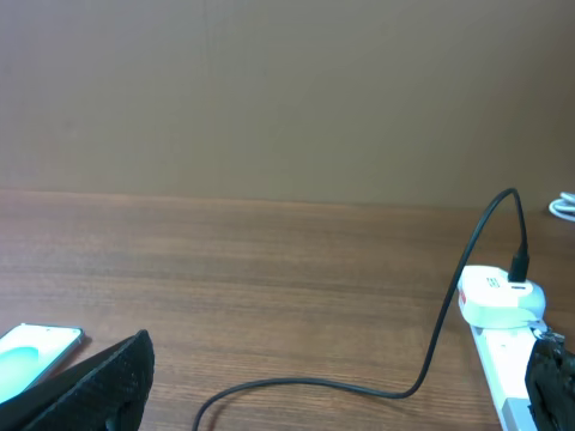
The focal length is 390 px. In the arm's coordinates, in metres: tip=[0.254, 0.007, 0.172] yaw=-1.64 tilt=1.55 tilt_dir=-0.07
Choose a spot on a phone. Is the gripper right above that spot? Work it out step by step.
Phone: at (16, 363)
Where the gripper would land: below the picture
Gap right in the picture: about -0.261 m
Gap up in the picture: about 0.160 m
Picture right, in the arm's axes = (cos(yaw), sin(yaw)) = (cos(-1.64), sin(-1.64)) = (-0.069, -0.998)
Picture up, in the arm's axes = (-sin(yaw), cos(yaw)) = (0.998, -0.069)
Move = gap right * picture right + gap up * picture up = -0.261 * (-0.069, -0.998) + 0.160 * (0.998, -0.069) = (0.178, 0.249) m
Target = tip + move = (0.254, 0.007) + (0.178, 0.249) = (0.432, 0.256) m
Distance to move = sqrt(0.178^2 + 0.249^2) = 0.306 m
Lined up (within 0.02 m)? 0.306 >= 0.02, so no
